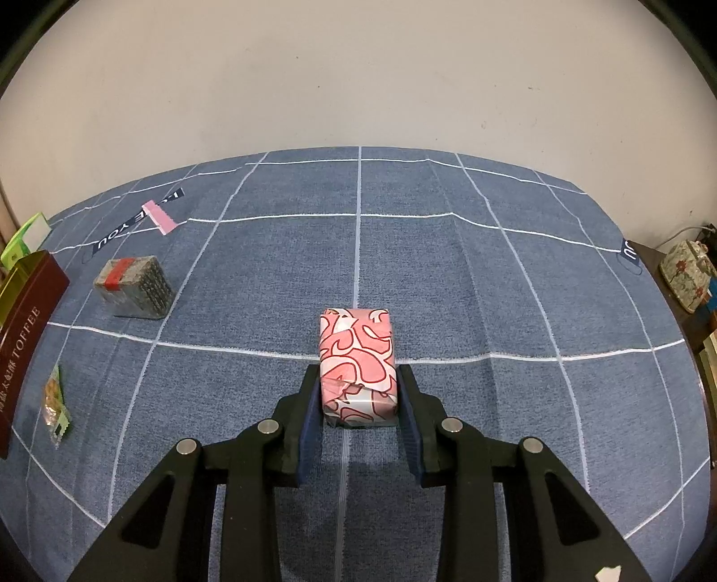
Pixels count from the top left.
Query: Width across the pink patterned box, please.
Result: It's about 2.9 cm across.
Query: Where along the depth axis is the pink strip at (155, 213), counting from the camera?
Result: Looks like 24.2 cm.
